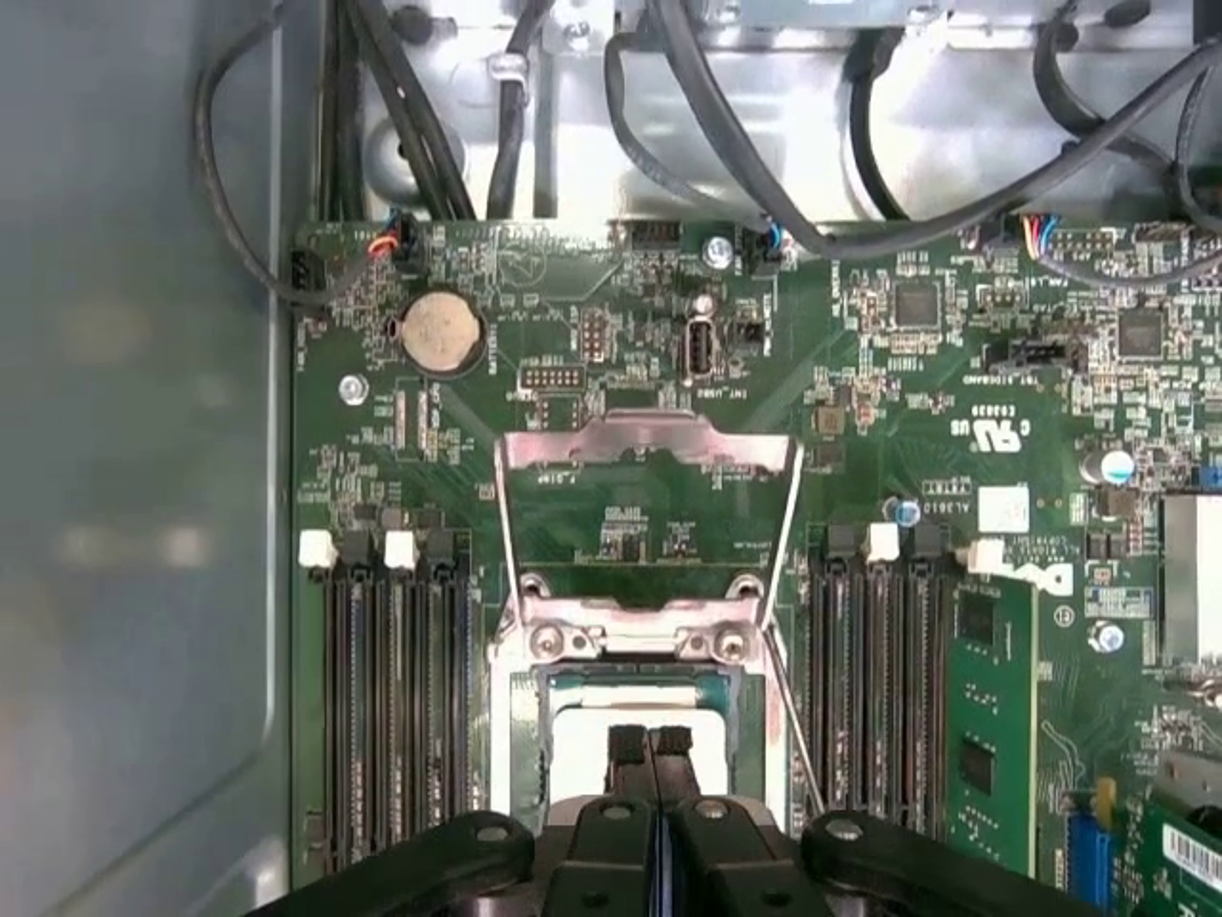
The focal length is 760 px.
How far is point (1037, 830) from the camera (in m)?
0.19
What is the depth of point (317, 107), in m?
0.21
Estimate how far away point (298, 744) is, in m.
0.20
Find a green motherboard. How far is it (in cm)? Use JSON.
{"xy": [923, 457], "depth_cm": 19.5}
